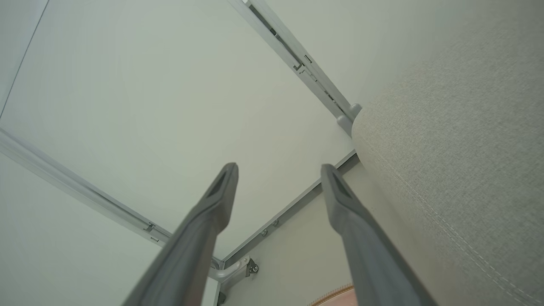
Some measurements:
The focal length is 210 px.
Input: checking depth order, pixel (409,213) or pixel (445,197) nearer the camera?
Output: pixel (445,197)
Input: Checking: how far is pixel (164,112) from my camera right now? Roughly is fine. Write numbers in words.
Output: eighty centimetres
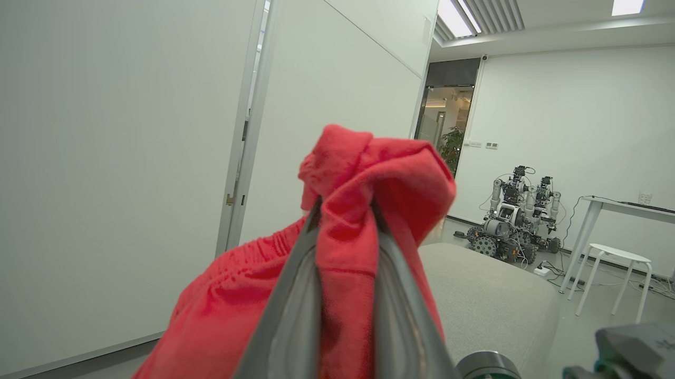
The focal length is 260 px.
Input: checking depth order, pixel (614,61) or pixel (470,56) nearer the camera?
Output: pixel (614,61)
Input: Checking: how far is pixel (453,232) from my camera right now? Roughly is fine. Write numbers in words.
Output: three hundred twenty-five centimetres
